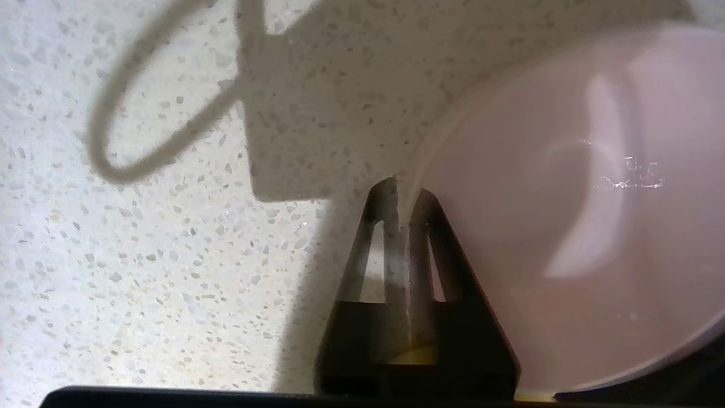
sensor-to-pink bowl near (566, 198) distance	14.1 centimeters
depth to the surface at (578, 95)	12.3 centimeters
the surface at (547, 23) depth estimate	12.5 centimeters
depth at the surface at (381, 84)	12.7 centimeters
